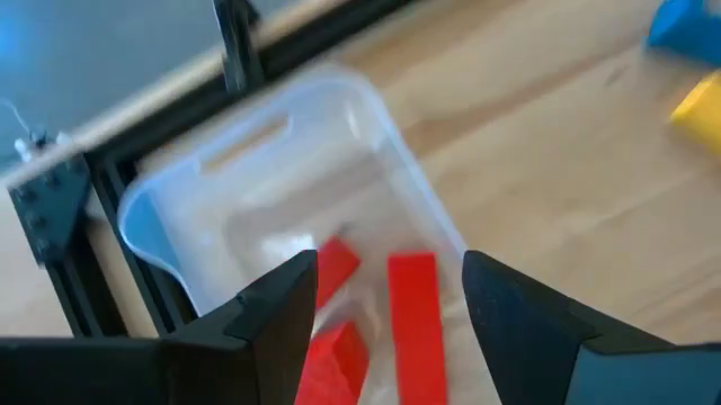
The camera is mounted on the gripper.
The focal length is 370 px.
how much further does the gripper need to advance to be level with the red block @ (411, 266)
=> 3.8 inches
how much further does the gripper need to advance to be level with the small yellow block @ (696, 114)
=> 4.8 inches
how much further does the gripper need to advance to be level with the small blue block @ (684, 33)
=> 5.4 inches
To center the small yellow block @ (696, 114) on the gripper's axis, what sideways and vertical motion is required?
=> right: 7.3 inches, up: 1.3 inches
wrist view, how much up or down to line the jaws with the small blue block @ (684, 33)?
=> up: 3.1 inches
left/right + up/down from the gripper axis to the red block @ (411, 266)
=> right: 0.7 inches, down: 2.1 inches
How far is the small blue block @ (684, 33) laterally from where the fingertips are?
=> right: 7.0 inches
